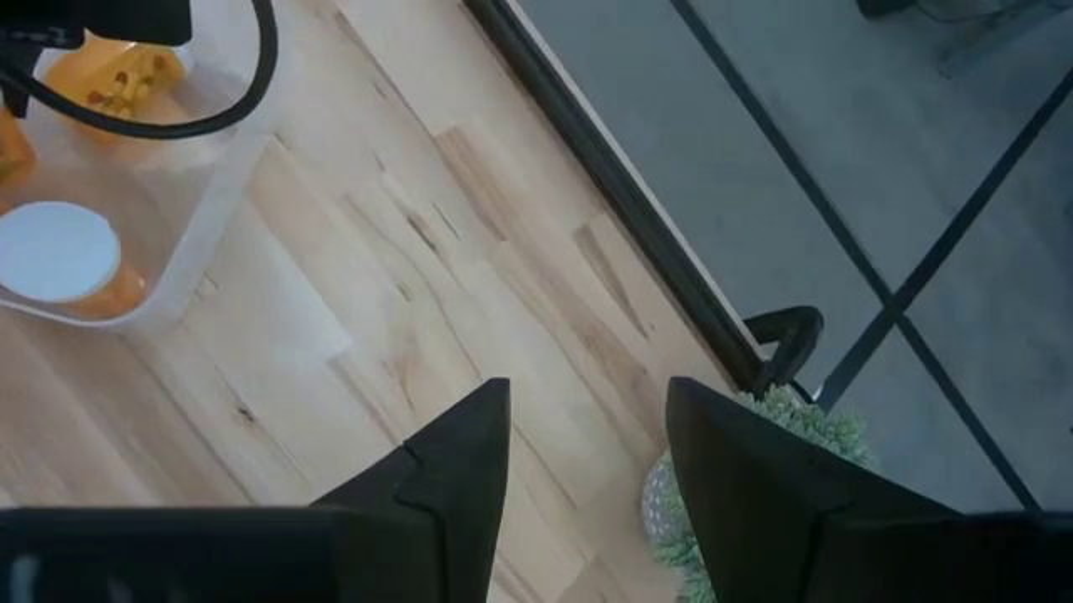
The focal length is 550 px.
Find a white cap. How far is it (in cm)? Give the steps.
Position in the image: (61, 257)
Edges: (60, 201), (60, 302)
Span in pixels = 302 - 201 = 101 px
Actual span ≈ 4.6 cm
Depth = focal length * actual span / span in pixels = 550 * 4.6 / 101 = 25.0 cm
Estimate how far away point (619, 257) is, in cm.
44.0
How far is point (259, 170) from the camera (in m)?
0.345
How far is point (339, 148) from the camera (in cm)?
36.8
